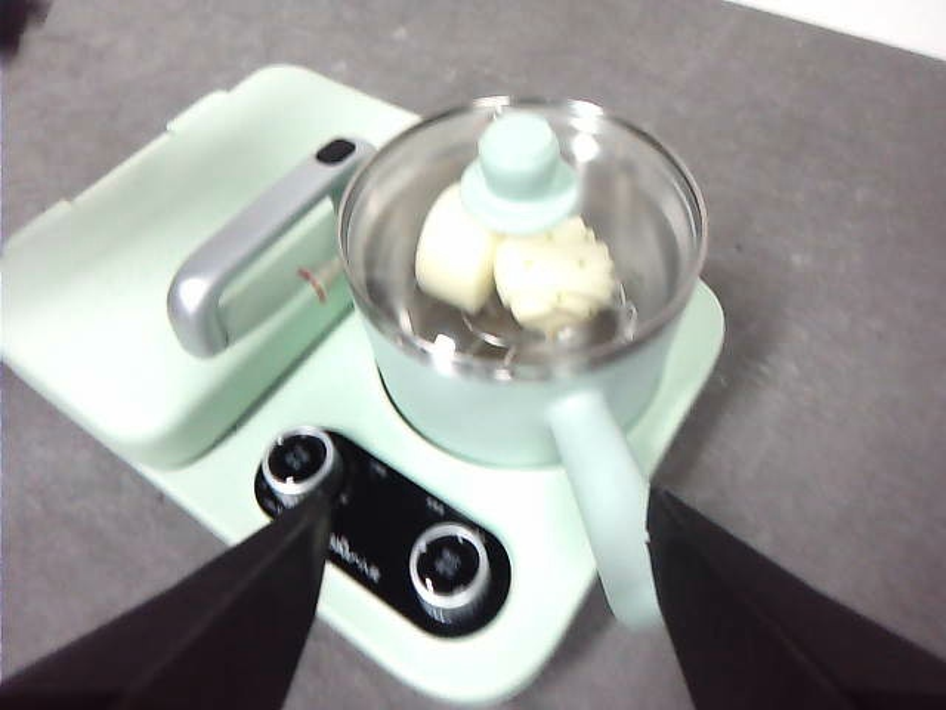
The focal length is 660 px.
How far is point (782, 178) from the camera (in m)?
0.51
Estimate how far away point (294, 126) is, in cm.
42.4
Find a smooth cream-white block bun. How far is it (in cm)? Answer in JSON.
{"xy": [454, 247], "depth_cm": 31.0}
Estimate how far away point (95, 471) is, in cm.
38.9
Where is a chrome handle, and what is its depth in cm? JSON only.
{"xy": [320, 178], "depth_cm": 33.6}
